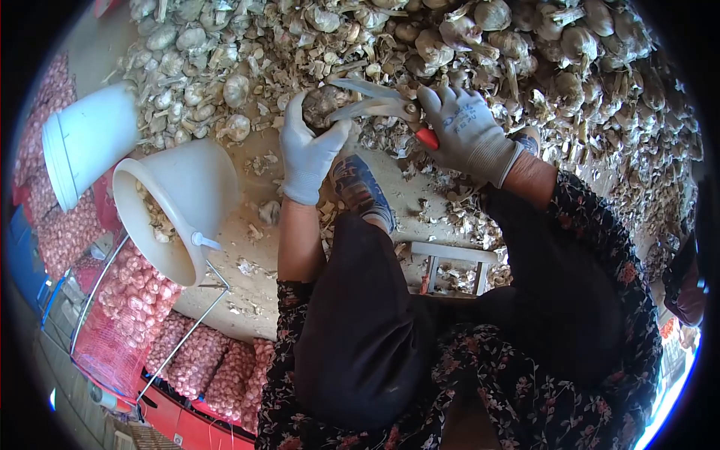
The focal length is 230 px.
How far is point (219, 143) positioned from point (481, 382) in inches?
26.18

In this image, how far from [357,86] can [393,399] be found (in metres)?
0.319

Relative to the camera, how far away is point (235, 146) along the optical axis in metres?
0.471

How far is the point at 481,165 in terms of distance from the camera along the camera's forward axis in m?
0.228

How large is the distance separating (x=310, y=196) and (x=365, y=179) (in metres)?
0.190

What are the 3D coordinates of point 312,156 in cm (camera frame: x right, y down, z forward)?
(-5.7, -8.9, 25.5)

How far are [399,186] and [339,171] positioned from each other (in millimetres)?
137

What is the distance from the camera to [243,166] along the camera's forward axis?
0.507m

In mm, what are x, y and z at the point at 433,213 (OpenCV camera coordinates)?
(172, -47, 528)

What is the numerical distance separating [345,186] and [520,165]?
33.9 cm

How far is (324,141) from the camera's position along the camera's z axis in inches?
9.97

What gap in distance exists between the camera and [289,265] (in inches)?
12.16

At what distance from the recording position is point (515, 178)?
8.29 inches

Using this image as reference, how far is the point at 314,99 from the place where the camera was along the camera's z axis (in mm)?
241

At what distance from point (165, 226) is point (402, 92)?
1.794 feet

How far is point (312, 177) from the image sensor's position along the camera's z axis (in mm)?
273

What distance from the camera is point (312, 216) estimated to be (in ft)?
1.003

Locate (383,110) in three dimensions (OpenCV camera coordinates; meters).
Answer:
(0.026, -0.143, 0.242)
